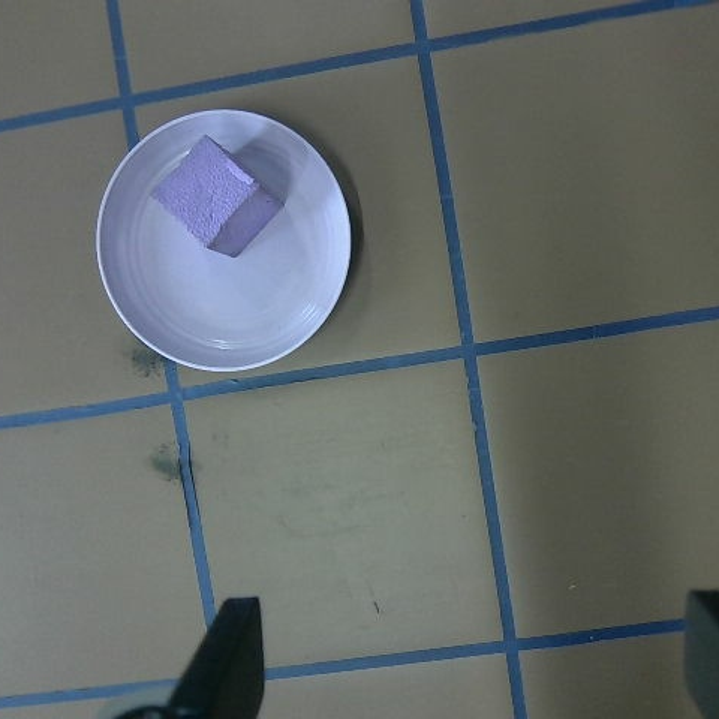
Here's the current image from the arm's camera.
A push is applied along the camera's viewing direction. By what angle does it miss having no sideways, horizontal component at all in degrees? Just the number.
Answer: 9
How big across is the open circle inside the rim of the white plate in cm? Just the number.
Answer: 18.8
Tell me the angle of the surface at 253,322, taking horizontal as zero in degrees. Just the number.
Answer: 6
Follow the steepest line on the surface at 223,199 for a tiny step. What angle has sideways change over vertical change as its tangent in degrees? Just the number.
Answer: 87
